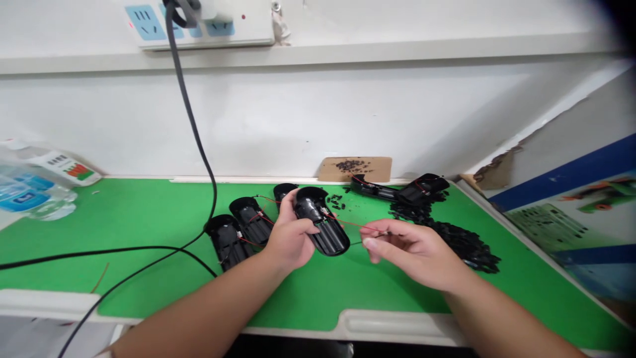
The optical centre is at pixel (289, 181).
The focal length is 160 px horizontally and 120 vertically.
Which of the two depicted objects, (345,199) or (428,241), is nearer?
(428,241)

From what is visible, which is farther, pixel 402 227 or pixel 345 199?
pixel 345 199

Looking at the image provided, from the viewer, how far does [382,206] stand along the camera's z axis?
37.9 cm

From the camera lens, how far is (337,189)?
42.6 cm

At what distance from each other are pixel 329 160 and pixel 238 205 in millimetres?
268

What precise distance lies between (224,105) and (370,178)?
407 mm

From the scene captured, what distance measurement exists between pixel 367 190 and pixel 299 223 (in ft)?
0.926

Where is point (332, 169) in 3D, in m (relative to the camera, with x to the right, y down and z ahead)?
(0.113, -0.043, 0.424)

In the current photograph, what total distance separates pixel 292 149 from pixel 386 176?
10.57 inches

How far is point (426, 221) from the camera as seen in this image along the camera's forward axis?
1.110 ft

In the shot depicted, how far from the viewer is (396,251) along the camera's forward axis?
0.587 feet

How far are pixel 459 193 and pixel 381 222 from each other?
0.380 m

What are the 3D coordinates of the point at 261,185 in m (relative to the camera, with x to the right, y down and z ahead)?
(-0.085, 0.017, 0.468)

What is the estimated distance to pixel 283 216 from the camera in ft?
0.798

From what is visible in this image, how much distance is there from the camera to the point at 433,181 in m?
0.408

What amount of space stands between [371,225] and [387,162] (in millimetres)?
282

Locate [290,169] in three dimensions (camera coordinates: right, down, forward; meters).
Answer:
(0.001, -0.044, 0.456)

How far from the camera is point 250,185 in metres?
0.472

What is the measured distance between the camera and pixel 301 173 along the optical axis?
1.535 feet

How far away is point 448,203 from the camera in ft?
1.282
